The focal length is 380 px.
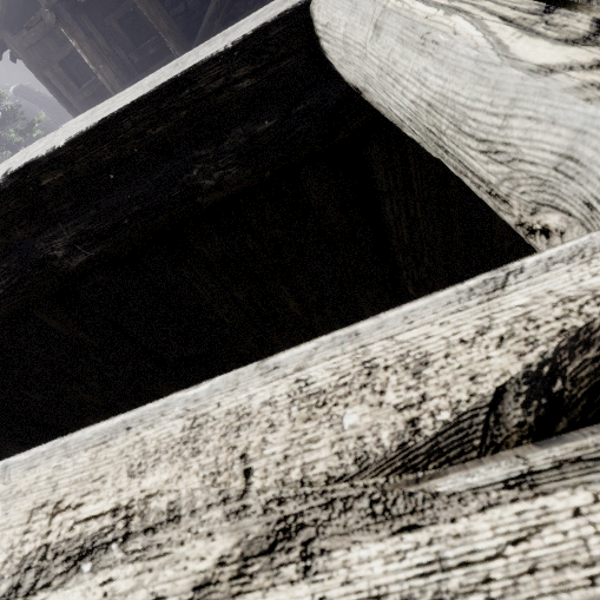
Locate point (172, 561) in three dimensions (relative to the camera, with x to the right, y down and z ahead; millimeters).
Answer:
(-161, 327, 482)

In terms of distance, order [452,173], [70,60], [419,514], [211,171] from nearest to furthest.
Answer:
[419,514], [211,171], [452,173], [70,60]

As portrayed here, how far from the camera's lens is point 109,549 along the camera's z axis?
1.72 ft

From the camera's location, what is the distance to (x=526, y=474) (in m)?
0.41

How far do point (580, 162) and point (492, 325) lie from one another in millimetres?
338

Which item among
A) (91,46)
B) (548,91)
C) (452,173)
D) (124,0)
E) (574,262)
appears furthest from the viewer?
(124,0)

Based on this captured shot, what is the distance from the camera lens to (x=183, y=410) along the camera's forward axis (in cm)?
62

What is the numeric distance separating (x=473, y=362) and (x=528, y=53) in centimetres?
64

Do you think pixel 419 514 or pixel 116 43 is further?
pixel 116 43

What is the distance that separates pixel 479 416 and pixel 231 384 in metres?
0.36

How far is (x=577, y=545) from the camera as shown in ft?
1.16

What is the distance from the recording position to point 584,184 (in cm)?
61

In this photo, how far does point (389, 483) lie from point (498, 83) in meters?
0.78

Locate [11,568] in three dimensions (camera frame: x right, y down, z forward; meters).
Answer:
(-0.44, 0.40, 0.57)

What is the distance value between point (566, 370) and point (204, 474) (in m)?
0.50

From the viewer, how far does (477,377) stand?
49cm

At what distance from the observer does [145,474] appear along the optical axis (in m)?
0.59

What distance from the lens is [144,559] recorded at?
50 cm

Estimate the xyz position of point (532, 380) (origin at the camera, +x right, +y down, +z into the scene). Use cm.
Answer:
(28, 10, 47)

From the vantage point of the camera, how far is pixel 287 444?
533 millimetres

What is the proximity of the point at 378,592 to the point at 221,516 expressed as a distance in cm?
21

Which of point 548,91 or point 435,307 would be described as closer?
point 435,307

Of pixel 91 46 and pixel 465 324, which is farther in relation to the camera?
pixel 91 46
